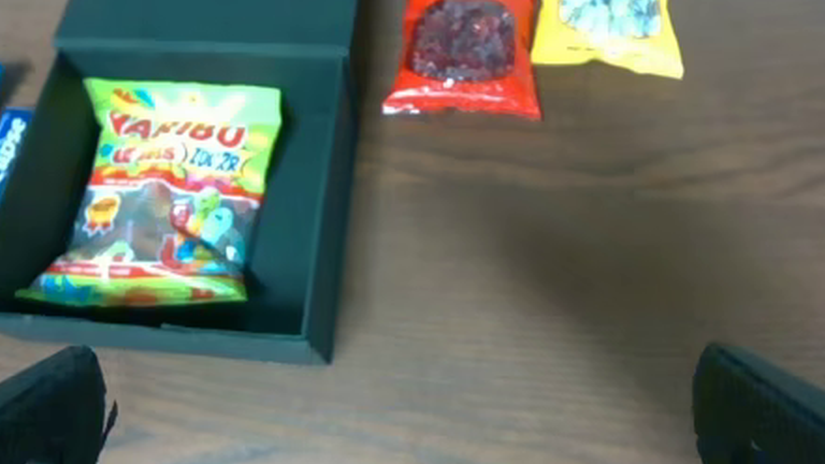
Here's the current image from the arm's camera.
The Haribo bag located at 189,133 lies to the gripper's left.
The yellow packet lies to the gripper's right.
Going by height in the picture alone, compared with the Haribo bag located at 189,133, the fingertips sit lower.
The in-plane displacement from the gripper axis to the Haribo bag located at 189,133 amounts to 14.1 cm to the left and 8.1 cm down.
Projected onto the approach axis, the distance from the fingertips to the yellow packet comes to 39.3 cm.
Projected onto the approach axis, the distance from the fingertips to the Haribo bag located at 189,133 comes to 32.2 cm.
